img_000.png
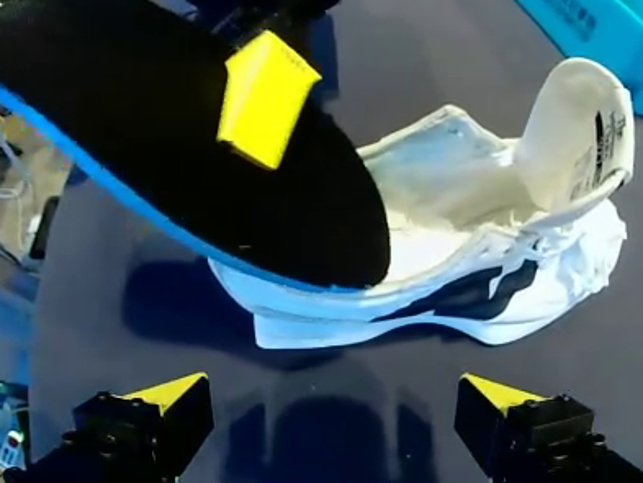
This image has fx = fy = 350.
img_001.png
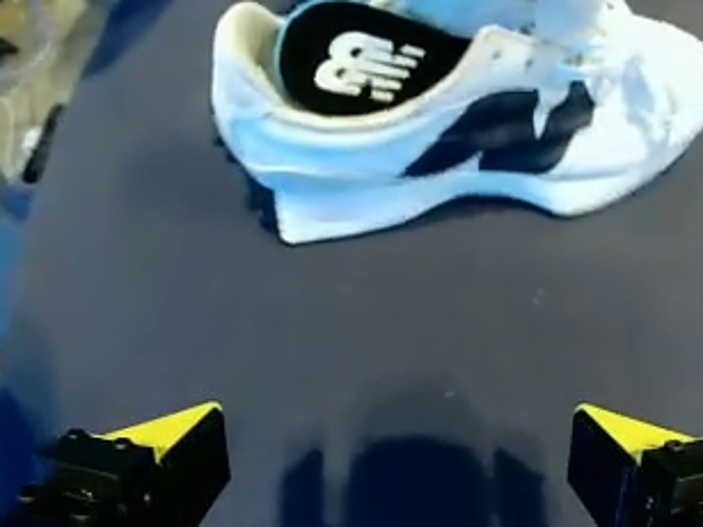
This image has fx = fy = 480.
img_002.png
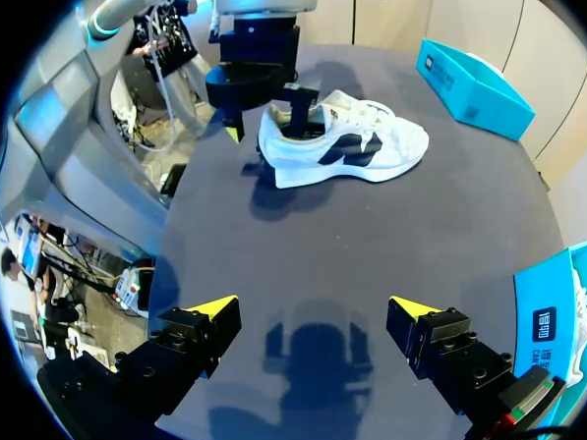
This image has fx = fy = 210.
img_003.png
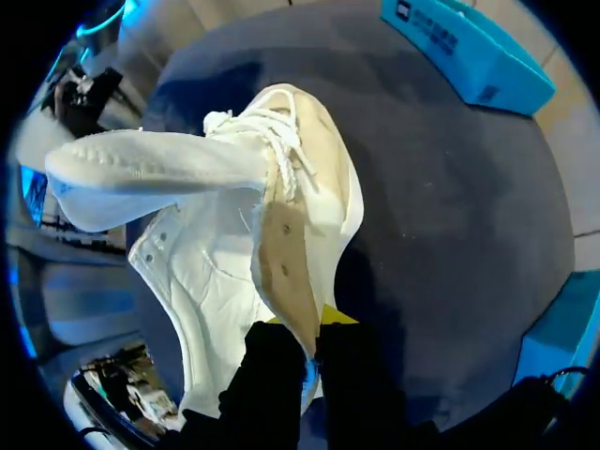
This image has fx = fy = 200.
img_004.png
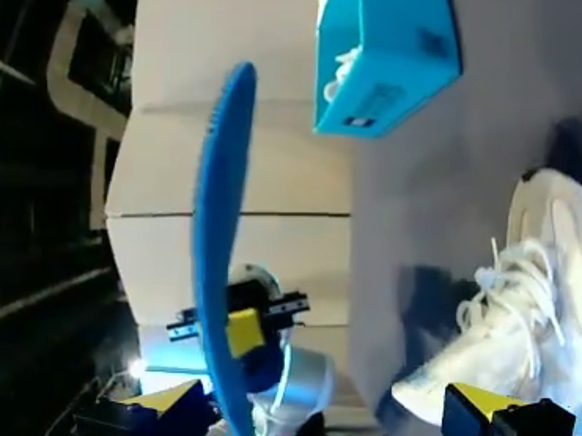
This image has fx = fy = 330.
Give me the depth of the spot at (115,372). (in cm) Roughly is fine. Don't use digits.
five hundred eighty-eight centimetres
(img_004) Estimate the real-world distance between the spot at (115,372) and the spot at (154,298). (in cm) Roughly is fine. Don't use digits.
five hundred seventy centimetres
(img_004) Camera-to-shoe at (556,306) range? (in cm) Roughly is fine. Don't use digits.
fifteen centimetres
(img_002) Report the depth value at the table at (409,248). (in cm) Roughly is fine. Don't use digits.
twenty-six centimetres
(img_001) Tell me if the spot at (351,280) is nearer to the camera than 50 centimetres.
yes
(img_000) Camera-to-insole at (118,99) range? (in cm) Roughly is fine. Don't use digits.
seven centimetres
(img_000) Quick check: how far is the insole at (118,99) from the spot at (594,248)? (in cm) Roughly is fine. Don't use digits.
twenty-five centimetres
